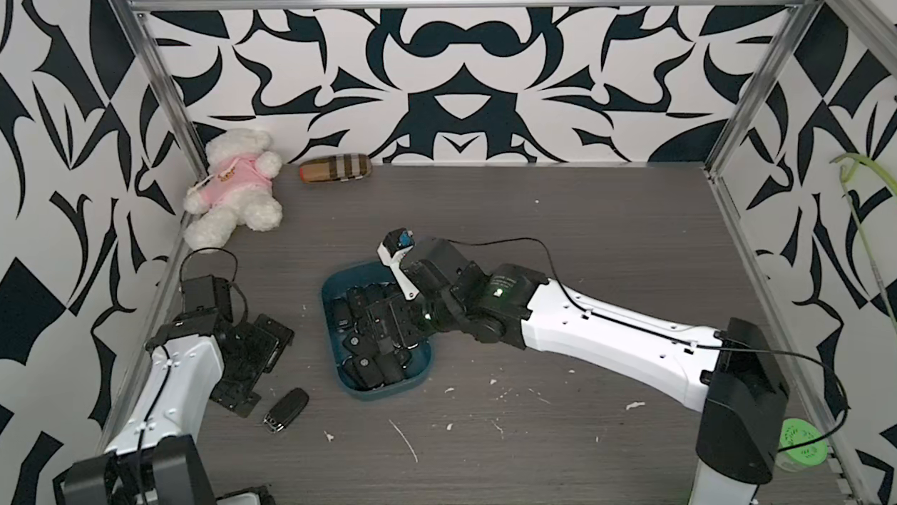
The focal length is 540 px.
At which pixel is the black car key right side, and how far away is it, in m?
(409, 334), 0.697 m
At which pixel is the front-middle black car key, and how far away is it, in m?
(343, 314), 0.962 m
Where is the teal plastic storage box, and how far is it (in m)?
(340, 278), 0.967 m
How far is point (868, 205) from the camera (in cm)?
84.3
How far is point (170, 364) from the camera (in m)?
0.550
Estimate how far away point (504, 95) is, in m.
1.131
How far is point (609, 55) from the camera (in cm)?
106.0
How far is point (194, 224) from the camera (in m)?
1.012
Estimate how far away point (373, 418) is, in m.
0.872
